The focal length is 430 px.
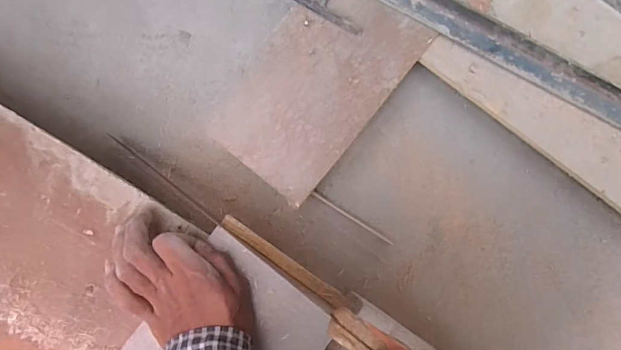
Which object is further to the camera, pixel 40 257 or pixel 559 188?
pixel 559 188

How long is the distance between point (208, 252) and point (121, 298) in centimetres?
8.3

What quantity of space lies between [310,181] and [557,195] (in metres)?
0.362

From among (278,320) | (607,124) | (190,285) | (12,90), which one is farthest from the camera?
(12,90)

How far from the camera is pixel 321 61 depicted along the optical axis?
1.640 ft

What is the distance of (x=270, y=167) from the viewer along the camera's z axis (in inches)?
19.23

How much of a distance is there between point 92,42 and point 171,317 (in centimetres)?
37.7

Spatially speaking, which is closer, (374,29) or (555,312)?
(374,29)

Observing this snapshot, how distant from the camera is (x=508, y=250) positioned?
56.6 centimetres

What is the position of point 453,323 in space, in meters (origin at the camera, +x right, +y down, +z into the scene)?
(0.190, 0.197, 0.555)

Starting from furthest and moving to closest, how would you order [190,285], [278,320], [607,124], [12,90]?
[12,90] > [607,124] > [278,320] > [190,285]

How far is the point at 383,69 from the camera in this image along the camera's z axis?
0.494 meters

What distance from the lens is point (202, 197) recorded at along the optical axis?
55.1cm

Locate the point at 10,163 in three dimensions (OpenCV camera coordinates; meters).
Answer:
(-0.287, -0.011, 0.434)

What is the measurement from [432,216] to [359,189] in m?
0.106

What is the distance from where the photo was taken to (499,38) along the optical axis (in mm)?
485

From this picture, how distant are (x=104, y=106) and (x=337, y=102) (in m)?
0.293

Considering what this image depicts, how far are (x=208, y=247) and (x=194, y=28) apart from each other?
0.311 m

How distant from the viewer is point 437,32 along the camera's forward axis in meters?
0.495

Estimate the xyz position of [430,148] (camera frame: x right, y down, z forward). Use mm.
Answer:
(165, -36, 577)

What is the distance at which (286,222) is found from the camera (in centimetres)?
55.4

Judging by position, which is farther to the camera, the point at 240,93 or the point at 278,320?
the point at 240,93

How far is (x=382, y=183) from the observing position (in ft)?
1.859
